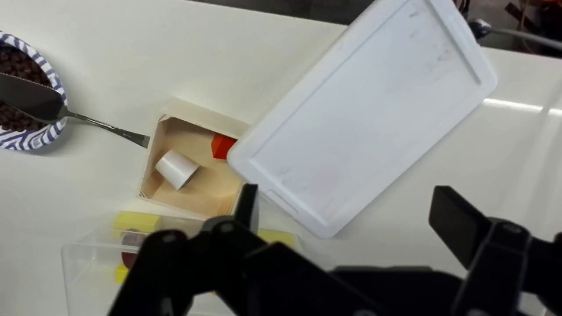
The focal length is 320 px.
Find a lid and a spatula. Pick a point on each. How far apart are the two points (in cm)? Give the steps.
Lid: at (365, 113), depth ≈ 41.3 cm
Spatula: at (35, 98), depth ≈ 39.6 cm
Offset across the image ≈ 41.0 cm
Depth offset = 41.3 - 39.6 = 1.7 cm
Distance = sqrt(offset across the image^2 + depth offset^2) = sqrt(41.0^2 + 1.7^2) = 41.0 cm
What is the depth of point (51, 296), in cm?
58.0
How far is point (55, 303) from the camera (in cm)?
58.5
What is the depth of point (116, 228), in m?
0.480
